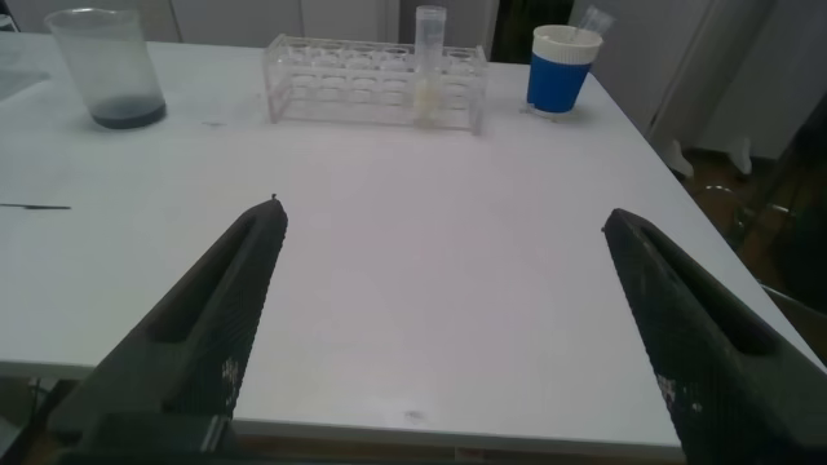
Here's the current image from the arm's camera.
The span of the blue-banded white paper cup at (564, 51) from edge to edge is 6.4 cm.
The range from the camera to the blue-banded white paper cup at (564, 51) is 46.0 cm.
